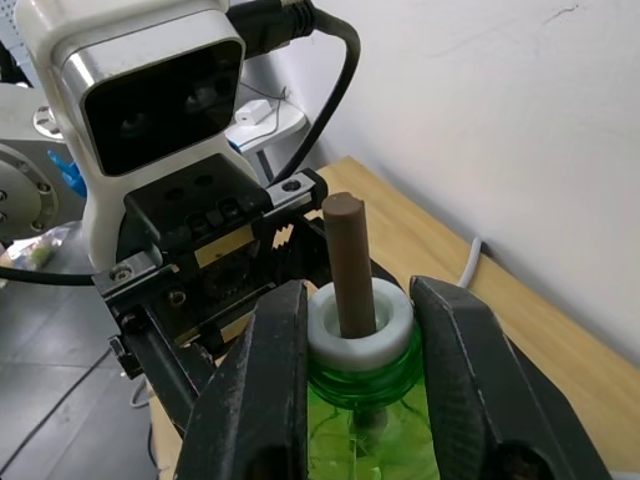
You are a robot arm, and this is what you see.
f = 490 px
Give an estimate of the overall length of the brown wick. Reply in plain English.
Maybe 2.7 cm.
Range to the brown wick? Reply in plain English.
That's 8.3 cm.
